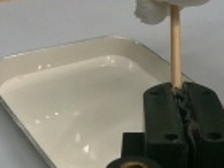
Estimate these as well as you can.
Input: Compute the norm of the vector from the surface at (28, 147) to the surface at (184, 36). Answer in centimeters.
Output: 24.8
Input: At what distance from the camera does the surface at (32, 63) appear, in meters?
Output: 0.303
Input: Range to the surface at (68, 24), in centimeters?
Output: 39.2
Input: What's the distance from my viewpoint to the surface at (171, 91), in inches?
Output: 4.4
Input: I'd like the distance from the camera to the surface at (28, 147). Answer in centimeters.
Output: 23.9
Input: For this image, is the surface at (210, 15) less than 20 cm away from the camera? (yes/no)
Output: No.
